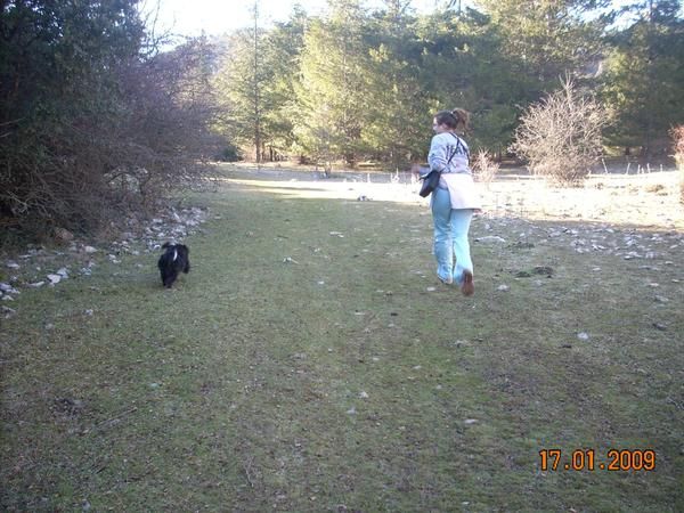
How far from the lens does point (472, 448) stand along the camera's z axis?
10.0 feet

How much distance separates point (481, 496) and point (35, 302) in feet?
16.6

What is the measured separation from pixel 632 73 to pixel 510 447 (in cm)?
4209

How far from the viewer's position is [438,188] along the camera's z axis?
19.0 ft

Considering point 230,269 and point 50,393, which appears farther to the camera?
point 230,269

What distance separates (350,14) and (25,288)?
34558 mm

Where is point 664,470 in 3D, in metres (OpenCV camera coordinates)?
(1.73, 1.15, 2.79)

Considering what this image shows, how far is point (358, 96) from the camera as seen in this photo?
3544 cm

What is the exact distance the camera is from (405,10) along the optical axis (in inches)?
1490

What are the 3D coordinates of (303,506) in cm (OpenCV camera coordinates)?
(-19, 124, 259)

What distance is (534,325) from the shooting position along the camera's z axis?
197 inches

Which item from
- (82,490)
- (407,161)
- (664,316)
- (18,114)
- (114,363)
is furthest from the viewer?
(407,161)

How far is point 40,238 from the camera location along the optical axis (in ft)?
26.5

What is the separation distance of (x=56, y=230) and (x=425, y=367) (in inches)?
265

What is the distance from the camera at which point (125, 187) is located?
10.6 m

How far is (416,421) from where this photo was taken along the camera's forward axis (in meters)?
3.36

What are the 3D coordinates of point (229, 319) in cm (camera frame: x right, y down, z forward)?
(-115, 65, 531)

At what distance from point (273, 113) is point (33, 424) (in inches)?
1654

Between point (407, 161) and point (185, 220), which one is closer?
point (185, 220)

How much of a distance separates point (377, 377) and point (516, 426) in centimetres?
112

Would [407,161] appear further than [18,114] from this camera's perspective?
Yes

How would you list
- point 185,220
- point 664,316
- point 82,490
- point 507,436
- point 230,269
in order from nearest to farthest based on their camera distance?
point 82,490 < point 507,436 < point 664,316 < point 230,269 < point 185,220

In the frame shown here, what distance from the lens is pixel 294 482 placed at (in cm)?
278
